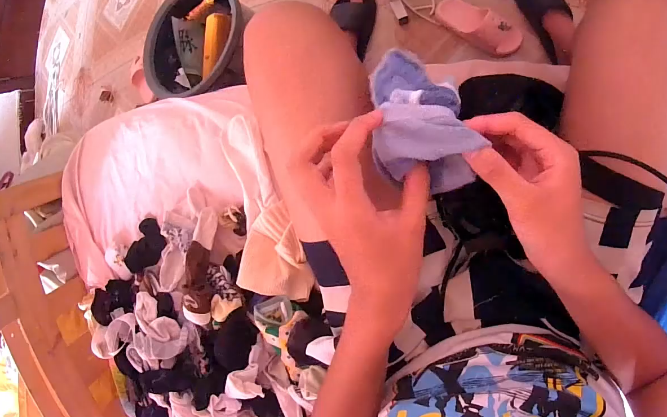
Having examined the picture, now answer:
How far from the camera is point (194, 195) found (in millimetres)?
569

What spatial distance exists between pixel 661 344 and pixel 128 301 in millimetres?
883

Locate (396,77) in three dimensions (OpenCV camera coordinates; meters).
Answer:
(0.044, -0.101, 0.250)

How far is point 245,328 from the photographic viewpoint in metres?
0.531

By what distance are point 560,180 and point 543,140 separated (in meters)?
0.030

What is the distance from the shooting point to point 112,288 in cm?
66.1

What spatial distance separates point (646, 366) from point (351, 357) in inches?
11.86

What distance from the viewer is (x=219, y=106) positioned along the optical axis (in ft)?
1.840

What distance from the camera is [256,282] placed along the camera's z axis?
0.511 m

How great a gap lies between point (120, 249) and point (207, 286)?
12.33 inches

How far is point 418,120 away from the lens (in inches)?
8.74

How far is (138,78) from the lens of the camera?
0.973m

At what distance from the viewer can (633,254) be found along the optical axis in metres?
0.262

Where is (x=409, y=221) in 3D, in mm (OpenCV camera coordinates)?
(53, 9, 242)

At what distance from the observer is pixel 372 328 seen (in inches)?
10.79

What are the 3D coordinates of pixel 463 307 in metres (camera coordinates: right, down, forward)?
(0.132, 0.101, 0.327)

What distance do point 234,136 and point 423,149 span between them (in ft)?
1.254
